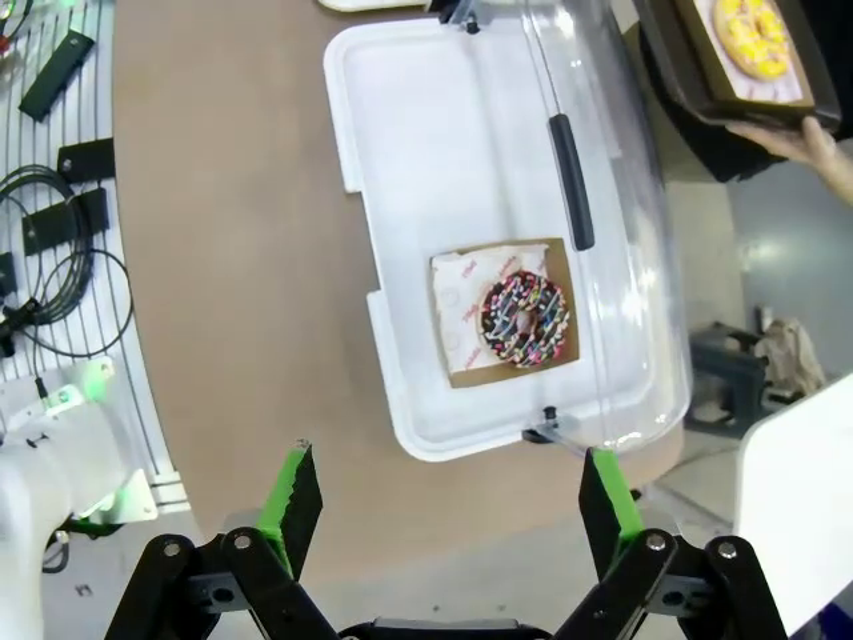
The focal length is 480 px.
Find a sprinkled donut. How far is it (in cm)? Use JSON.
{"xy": [525, 316], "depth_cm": 47.4}
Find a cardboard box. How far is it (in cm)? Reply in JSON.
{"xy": [555, 254], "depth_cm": 47.9}
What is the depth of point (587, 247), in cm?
30.9
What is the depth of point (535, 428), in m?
0.491
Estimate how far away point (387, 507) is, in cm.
50.2
